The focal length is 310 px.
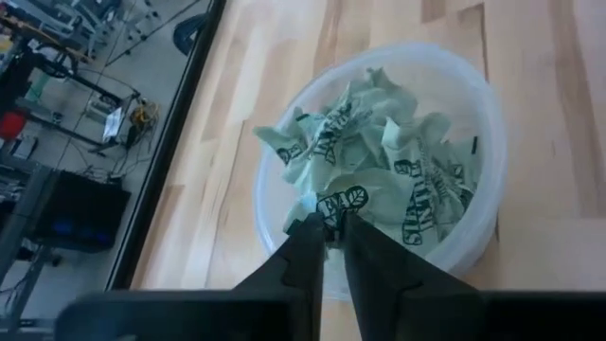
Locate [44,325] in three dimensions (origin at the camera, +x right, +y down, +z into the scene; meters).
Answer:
(-1.998, 1.161, 2.321)

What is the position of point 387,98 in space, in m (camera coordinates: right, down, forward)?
(0.034, -0.031, 0.126)

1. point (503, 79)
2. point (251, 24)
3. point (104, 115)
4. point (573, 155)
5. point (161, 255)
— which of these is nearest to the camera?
point (573, 155)

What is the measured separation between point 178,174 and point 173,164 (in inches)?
1.06

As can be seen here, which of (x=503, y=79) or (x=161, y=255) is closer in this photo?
(x=503, y=79)

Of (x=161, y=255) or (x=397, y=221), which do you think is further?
(x=161, y=255)

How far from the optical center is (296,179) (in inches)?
4.97

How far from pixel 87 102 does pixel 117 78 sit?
0.900 meters

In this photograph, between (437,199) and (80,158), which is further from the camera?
(80,158)

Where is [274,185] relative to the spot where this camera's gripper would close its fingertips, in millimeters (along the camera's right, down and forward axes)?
(-26, -13, 43)

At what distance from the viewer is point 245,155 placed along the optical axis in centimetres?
30.7

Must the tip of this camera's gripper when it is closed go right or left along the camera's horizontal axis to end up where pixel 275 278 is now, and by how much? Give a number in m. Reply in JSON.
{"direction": "left", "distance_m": 0.016}

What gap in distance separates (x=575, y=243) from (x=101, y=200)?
2707 millimetres

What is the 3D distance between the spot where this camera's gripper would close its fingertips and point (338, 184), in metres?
0.016

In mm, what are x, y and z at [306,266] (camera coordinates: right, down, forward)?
(0, 21, 68)

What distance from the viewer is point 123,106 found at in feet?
9.528

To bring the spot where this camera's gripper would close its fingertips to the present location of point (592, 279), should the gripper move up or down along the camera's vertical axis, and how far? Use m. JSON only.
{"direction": "down", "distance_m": 0.026}

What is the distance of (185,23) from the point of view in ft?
1.546

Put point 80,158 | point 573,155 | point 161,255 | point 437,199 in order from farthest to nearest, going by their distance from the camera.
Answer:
point 80,158 > point 161,255 > point 573,155 > point 437,199

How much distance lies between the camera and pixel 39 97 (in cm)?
303.2

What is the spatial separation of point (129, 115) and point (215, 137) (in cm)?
297.1

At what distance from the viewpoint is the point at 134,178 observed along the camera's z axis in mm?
2461

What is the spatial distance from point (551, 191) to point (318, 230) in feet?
0.429

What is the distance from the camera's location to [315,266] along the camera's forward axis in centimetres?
6.9

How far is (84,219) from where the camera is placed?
7.073ft

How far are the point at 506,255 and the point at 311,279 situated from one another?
13.2 cm

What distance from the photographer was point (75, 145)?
9.604 ft
